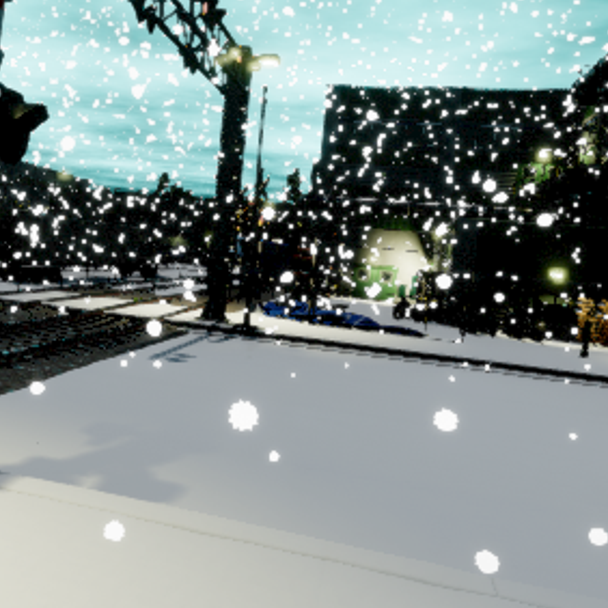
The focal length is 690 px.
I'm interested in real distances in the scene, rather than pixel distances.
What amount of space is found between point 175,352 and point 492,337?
55.5 ft

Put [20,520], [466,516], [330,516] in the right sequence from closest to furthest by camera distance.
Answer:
[20,520]
[330,516]
[466,516]

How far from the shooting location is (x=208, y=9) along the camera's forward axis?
51.6 ft

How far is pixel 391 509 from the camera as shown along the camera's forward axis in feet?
26.7

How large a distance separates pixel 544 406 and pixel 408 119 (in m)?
36.9

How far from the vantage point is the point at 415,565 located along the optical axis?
597 cm

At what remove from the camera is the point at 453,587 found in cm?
578

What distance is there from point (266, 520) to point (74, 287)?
81.2ft

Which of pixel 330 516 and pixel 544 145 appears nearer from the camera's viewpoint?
pixel 330 516

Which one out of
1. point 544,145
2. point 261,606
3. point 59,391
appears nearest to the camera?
point 261,606

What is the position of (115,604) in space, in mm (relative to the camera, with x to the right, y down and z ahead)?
(-1267, 1981, 4552)

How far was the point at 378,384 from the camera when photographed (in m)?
16.3

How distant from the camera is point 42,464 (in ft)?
25.3

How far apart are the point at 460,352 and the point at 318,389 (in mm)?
8805

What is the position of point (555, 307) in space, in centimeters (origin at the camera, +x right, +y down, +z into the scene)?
(1042, -1, 3288)

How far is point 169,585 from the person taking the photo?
4.94 m

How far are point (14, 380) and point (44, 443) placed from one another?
3509 mm

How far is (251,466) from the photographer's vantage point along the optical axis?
886cm

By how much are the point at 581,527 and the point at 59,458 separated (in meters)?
5.92

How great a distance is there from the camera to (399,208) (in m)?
49.0

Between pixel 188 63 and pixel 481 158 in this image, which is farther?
pixel 481 158

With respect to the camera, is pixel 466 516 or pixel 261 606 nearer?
pixel 261 606

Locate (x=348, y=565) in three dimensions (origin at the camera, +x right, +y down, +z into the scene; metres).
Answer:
(0.28, 2.05, 5.81)
